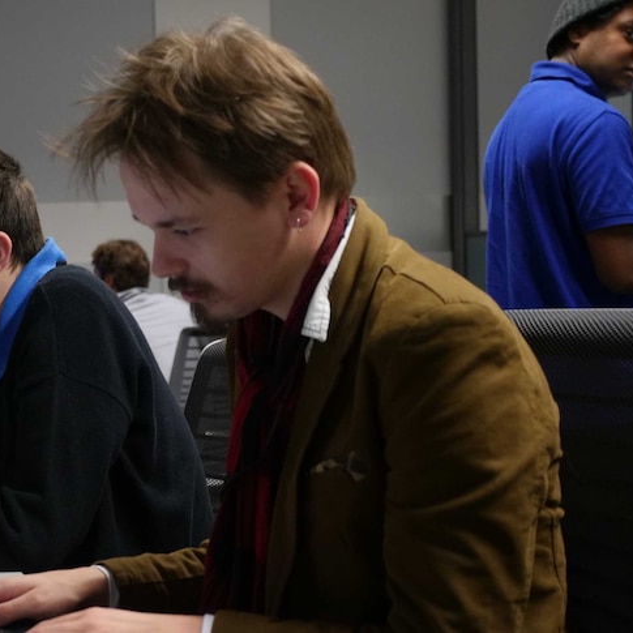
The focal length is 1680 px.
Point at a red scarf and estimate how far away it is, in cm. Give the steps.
Position in the image: (261, 441)
Edges: (222, 606), (343, 199)
Span in pixels = sqrt((343 - 222)^2 + (606 - 199)^2) = 425 px
Real span: about 36.6 cm
Distance from the camera = focal length * real span / span in pixels = 1680 * 36.6 / 425 = 144.7 cm
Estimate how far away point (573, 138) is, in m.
2.185
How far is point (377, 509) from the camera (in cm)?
135.2
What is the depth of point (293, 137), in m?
1.381
